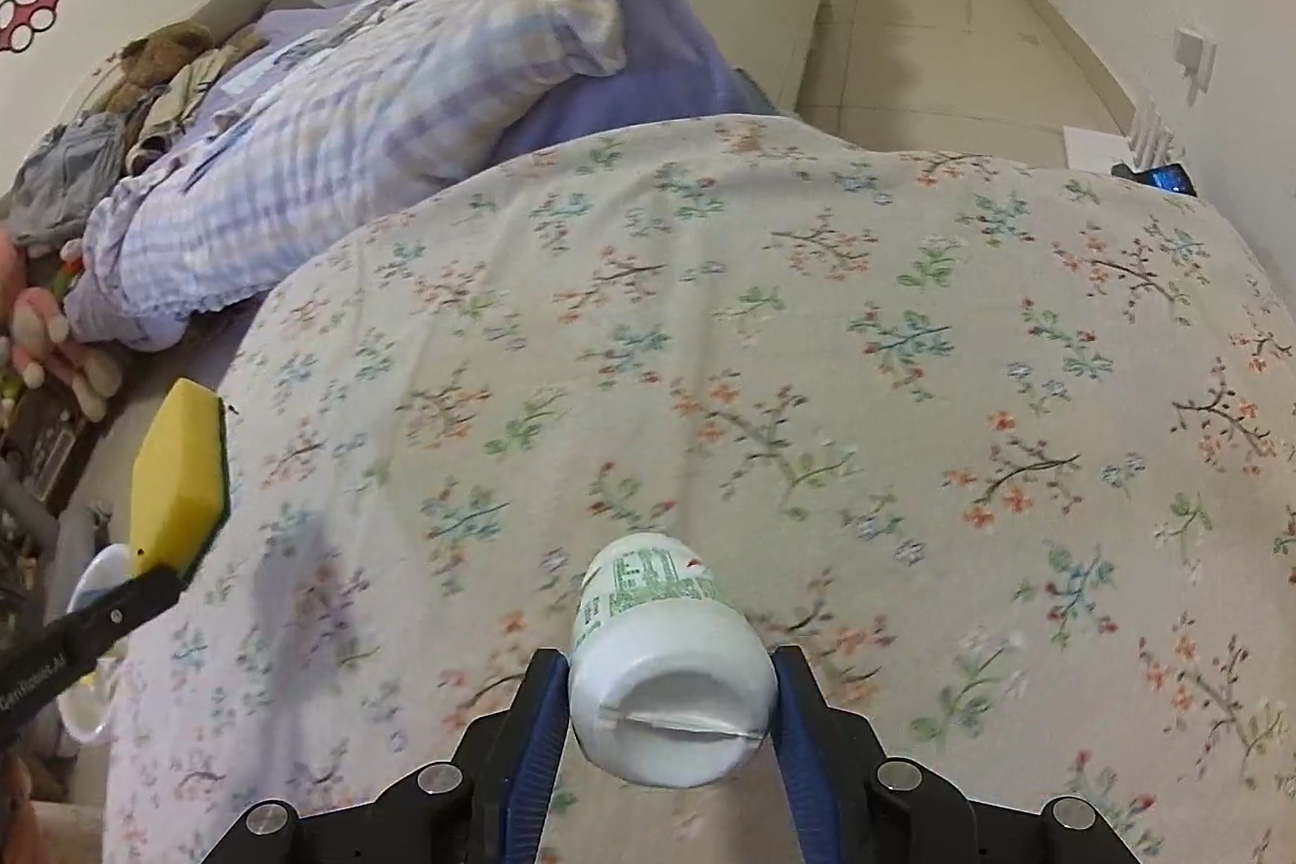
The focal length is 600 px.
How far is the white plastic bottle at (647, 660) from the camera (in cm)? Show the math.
Physical size ≈ 3.7 cm
Endpoints: (570, 660), (770, 660)
Apparent size = 770 − 570 = 200 px
Depth = focal length × physical size ÷ apparent size = 600 × 3.7 ÷ 200 = 11.1 cm
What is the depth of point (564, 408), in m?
0.267
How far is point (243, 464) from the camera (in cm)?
32.7
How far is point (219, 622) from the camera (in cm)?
27.2
